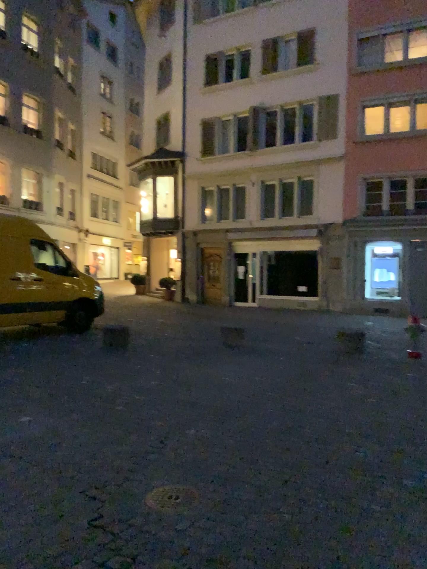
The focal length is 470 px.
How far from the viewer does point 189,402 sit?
4.83 m

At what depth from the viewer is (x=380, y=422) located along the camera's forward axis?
169 inches

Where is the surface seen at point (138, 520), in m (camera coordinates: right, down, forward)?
(-0.40, 1.29, 2.51)

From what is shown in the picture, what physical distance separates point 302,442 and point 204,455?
83 cm

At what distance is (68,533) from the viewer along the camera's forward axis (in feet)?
7.85

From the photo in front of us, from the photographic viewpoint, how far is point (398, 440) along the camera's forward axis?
3.81m

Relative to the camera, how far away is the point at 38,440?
3.69 metres

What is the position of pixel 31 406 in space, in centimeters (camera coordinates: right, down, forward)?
(-174, 123, 451)

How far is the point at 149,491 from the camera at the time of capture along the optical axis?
9.32 ft

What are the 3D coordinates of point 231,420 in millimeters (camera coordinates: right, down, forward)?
(169, 1286, 4273)

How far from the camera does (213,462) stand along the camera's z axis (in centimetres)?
329

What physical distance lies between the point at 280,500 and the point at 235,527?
39 cm

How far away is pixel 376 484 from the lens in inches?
117

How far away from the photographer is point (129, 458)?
131 inches
